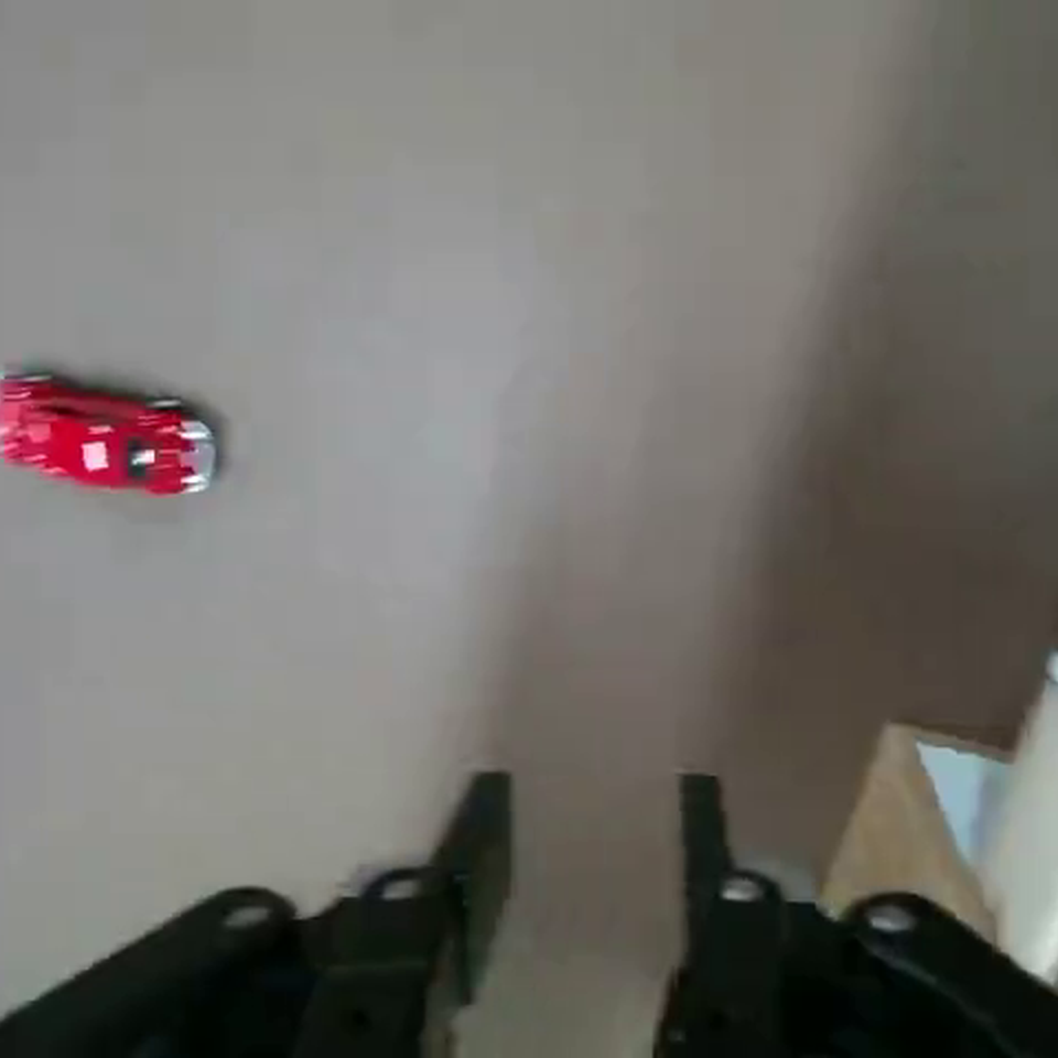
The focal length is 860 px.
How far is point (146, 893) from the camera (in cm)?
55.8
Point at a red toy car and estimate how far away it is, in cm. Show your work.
Position in the image: (54, 428)
Edge pixels: (88, 483), (106, 394)
Apparent span = sqrt((106 - 88)^2 + (483 - 394)^2) = 91 px
Physical span ≈ 4.5 cm
Distance from the camera = focal length * physical span / apparent span = 860 * 4.5 / 91 = 42.5 cm
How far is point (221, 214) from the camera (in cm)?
40.3
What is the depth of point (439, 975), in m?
0.107
